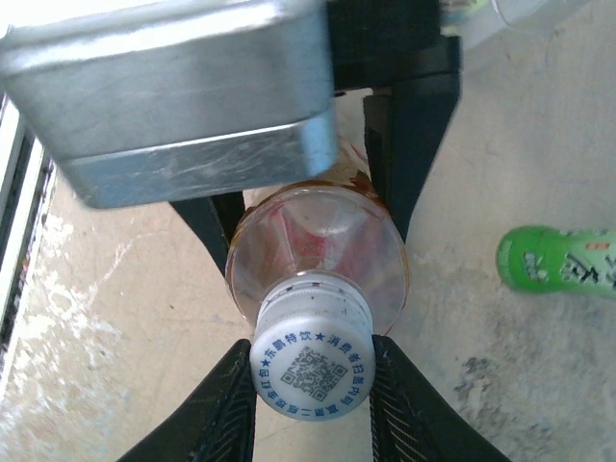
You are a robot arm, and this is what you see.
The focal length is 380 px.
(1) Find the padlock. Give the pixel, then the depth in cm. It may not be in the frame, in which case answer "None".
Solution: None
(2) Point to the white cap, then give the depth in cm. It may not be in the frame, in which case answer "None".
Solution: (311,371), 8 cm
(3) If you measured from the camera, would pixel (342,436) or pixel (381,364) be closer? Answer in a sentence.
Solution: Between pixel (342,436) and pixel (381,364), the one closer to the camera is pixel (381,364).
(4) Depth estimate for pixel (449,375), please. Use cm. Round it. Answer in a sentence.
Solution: The depth of pixel (449,375) is 36 cm.
